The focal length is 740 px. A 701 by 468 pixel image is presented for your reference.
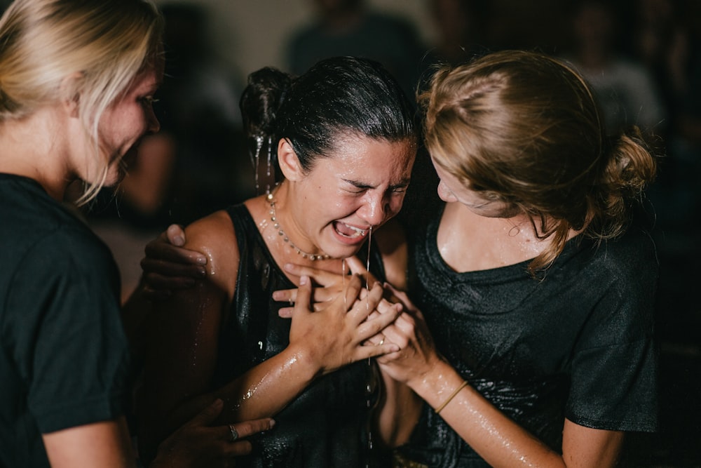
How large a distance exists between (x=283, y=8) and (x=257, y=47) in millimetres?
318

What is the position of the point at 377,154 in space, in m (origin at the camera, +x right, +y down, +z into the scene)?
(0.06, -0.17, 1.58)

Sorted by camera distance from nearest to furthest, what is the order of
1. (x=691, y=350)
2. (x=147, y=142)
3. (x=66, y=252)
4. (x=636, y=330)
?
(x=66, y=252) → (x=636, y=330) → (x=691, y=350) → (x=147, y=142)

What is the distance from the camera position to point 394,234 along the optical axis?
1906mm

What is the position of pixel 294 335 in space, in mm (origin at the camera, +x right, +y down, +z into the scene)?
(-126, 226, 1656)

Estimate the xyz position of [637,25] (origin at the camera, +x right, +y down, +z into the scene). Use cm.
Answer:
(170, -123, 440)

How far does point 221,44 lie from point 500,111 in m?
3.84

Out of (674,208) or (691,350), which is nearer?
(691,350)

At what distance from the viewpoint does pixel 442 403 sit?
1.73 meters

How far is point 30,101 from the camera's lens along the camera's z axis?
1188mm

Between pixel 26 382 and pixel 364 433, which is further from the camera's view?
pixel 364 433

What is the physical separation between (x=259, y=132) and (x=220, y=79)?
2624mm

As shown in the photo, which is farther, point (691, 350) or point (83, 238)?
point (691, 350)

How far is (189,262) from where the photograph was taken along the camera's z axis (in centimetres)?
162

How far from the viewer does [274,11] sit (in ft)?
16.5

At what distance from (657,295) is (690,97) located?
2.80 meters

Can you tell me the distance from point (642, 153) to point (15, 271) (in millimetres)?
1203

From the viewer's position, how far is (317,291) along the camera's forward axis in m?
1.72

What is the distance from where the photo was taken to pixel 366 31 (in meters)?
4.14

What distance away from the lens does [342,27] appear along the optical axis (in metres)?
4.20

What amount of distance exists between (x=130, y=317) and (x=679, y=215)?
2.87 meters

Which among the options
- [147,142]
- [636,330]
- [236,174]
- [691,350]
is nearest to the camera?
[636,330]

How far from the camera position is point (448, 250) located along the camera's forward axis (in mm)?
1842
